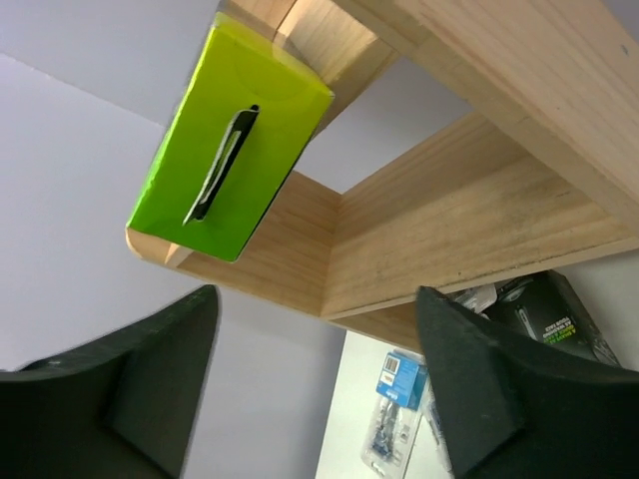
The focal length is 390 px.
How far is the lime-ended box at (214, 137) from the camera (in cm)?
16.1
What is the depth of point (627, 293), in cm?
42.0
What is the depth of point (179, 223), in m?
0.181
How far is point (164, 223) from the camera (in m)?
0.179
